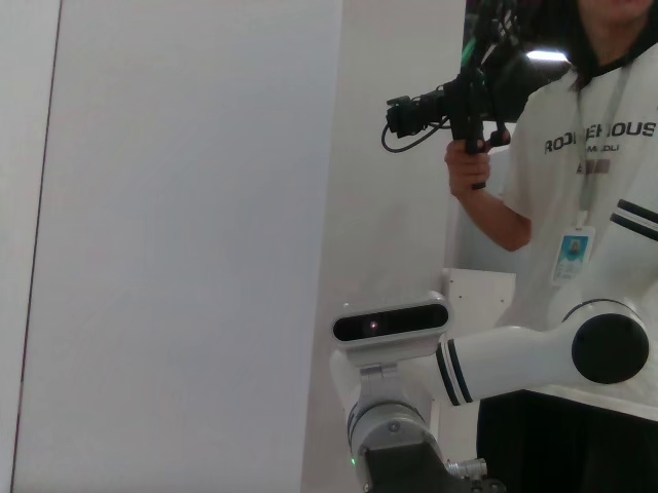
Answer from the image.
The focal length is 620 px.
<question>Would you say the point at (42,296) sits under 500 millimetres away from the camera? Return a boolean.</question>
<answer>False</answer>
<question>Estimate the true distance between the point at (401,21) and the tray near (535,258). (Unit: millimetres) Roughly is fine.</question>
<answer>I can't find the tray in this picture.</answer>
